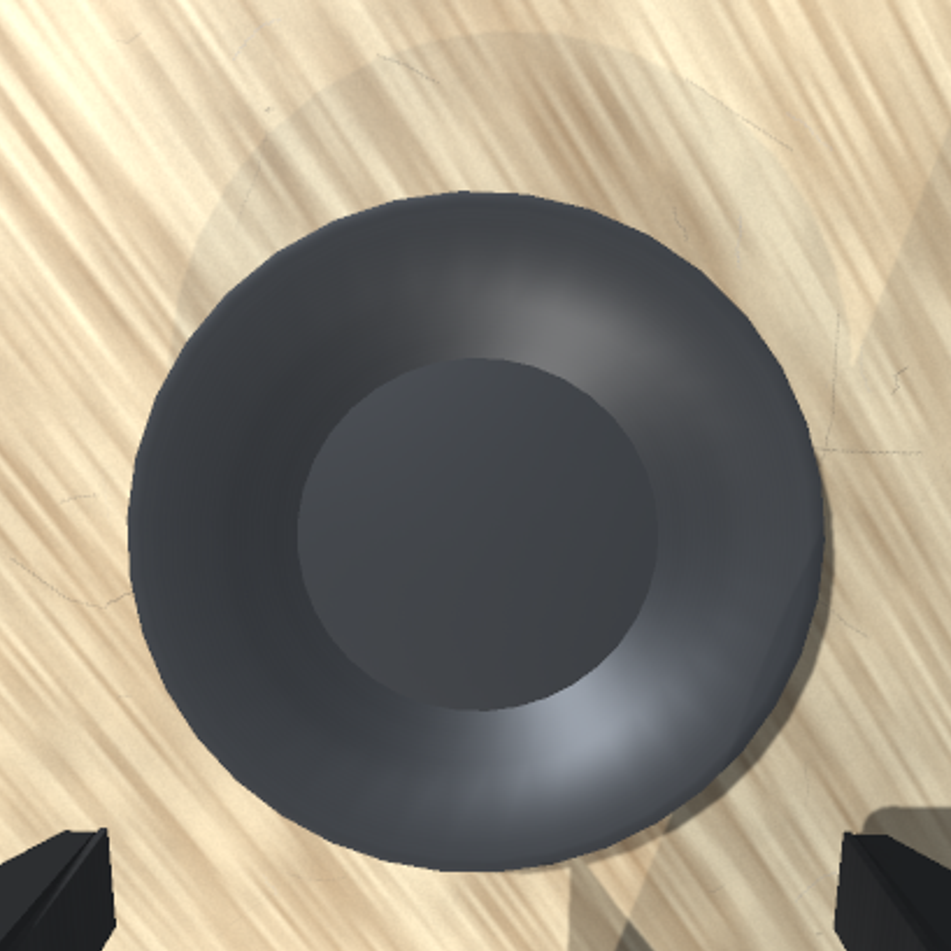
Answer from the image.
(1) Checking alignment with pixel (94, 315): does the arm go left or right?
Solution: Left
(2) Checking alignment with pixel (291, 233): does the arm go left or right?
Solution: Left
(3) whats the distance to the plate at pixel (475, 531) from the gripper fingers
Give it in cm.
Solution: 13.9 cm
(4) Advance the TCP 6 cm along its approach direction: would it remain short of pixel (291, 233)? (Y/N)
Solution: Y
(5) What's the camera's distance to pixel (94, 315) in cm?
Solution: 21.9 cm
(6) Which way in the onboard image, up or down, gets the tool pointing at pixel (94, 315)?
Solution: Up
